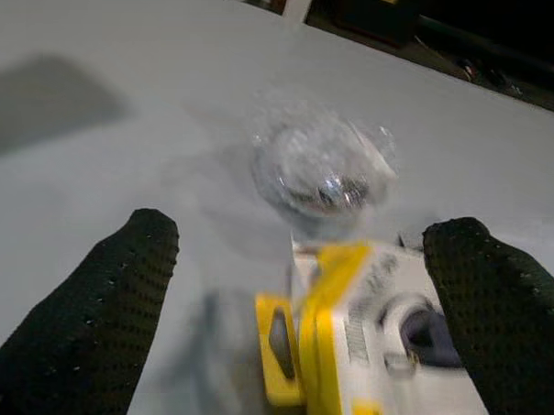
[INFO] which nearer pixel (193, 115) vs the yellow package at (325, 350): The yellow package at (325, 350)
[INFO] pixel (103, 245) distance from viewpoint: 7.9 centimetres
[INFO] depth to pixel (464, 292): 8.4 centimetres
